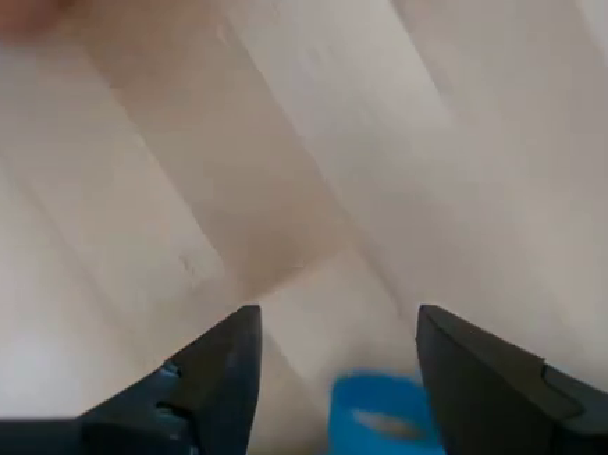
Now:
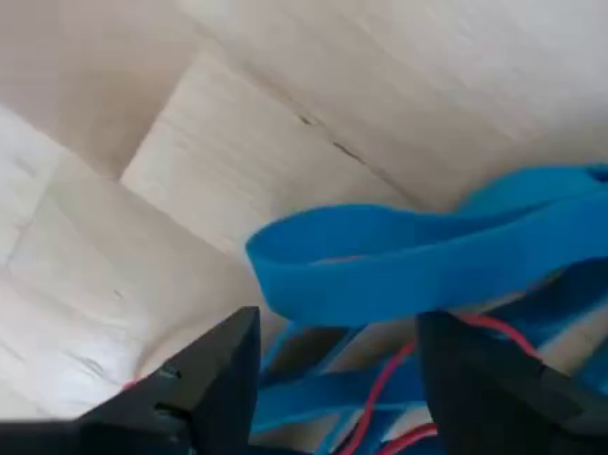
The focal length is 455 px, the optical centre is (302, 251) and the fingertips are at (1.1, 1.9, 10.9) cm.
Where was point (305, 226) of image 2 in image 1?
[373, 385]
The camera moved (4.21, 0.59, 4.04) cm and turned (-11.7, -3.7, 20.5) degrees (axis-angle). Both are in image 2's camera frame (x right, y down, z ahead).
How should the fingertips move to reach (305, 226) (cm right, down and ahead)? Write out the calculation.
In image 1: (373, 385)
Lens distortion: small
Corrected for the turn = (373, 385) rotated by (11.7, 3.7, -20.5) degrees = (426, 254)
Parallax in x = 426 - 305 = 121 px
Pixels from centre = 426 - 302 = 124 px
Depth = (focal length · move right - pixels from centre · move ahead) / parallax = (455 · 4.21 - 124 · 4.04) / 121 = (1915.55 - 500.96) / 121 = 1414.59 / 121 = 11.7 cm
Right of the camera = (x - centre x) · depth / focal length = (305 - 302) · 11.7 / 455 = 0.1 cm
Down from the camera = (y - centre y) · depth / focal length = (226 - 251) · 11.7 / 455 = -0.6 cm
Offset = (right, down, depth) - fingertips = (0.1, -0.6, 11.7) - (1.1, 1.9, 10.9) = (-1.0, -2.5, 0.8) cm
Is that point where the fingertips would close? no
